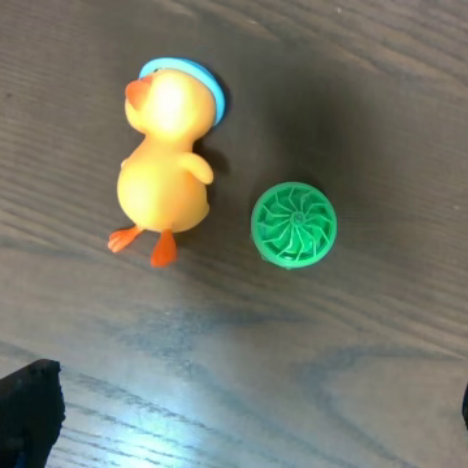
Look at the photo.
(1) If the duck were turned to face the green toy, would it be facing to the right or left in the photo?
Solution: Right.
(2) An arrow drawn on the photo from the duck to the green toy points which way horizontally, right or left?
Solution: Right.
